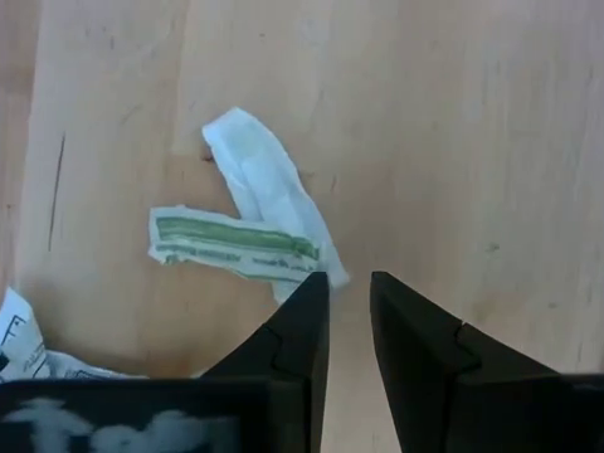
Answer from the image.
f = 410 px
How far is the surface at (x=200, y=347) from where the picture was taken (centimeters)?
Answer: 12.4 cm.
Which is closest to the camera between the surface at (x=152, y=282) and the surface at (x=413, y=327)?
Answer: The surface at (x=413, y=327).
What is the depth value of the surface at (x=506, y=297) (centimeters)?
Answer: 11.3 cm.
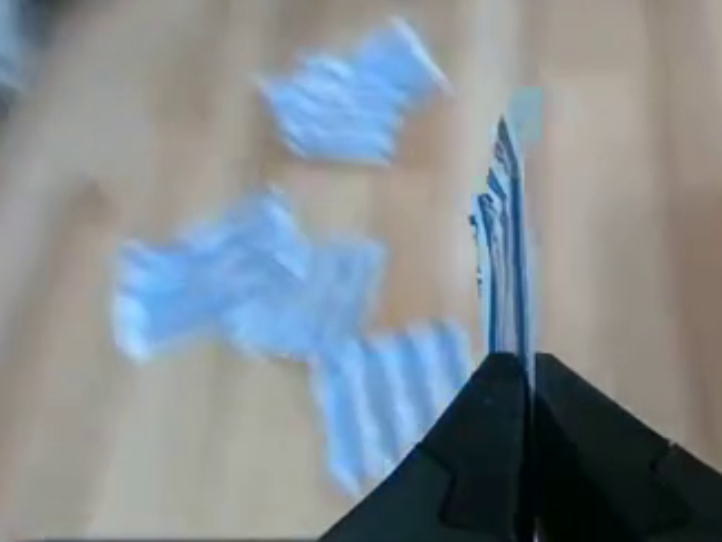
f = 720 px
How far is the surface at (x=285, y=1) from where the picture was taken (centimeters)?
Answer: 45.0 cm.
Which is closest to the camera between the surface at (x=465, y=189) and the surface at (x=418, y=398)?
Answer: The surface at (x=418, y=398).
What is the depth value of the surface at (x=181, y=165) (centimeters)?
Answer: 39.2 cm.
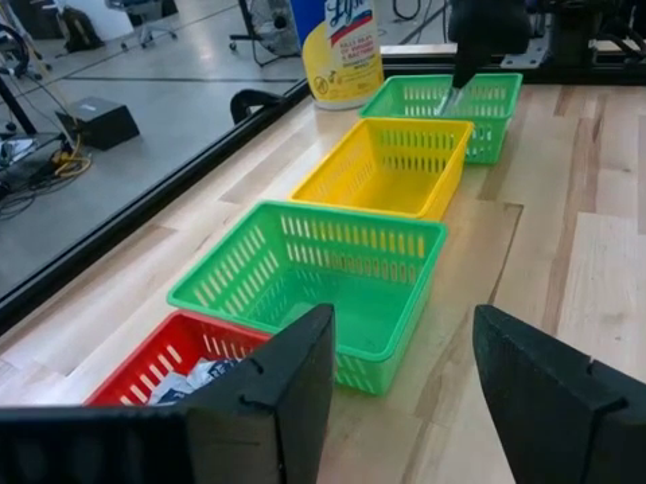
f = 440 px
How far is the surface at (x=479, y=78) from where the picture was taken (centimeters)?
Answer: 46.6 cm.
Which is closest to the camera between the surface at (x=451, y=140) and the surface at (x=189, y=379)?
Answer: The surface at (x=189, y=379).
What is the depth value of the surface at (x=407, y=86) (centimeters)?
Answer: 50.8 cm.
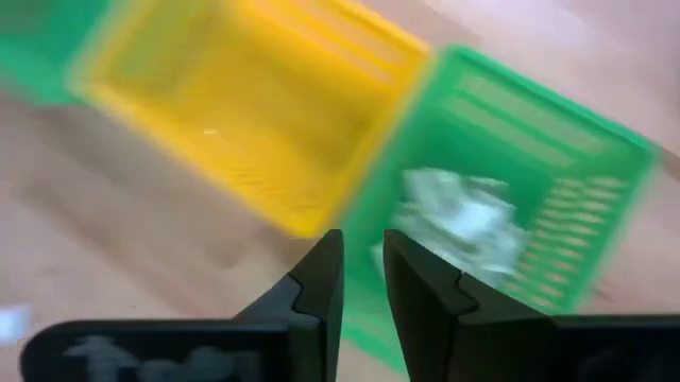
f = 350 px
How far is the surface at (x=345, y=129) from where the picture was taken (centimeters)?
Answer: 22.4 cm.
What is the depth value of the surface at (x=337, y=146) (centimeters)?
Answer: 22.4 cm.
